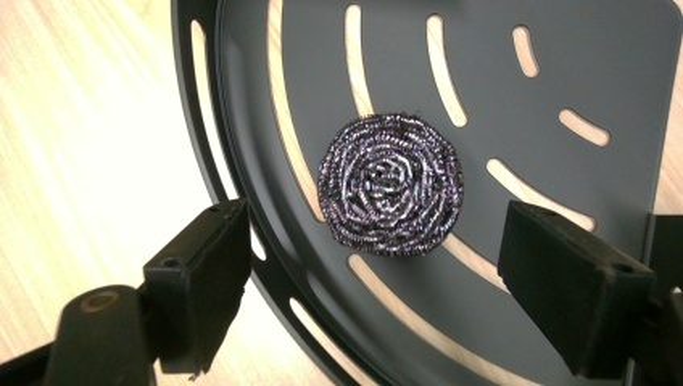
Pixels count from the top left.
how wide would u say the round steel-wool scourer is
Measure in meters. Answer in JSON.
Answer: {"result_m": 0.056}
What's the distance to the round steel-wool scourer from the camera position, in meters? Answer in JSON.
Answer: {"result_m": 0.132}
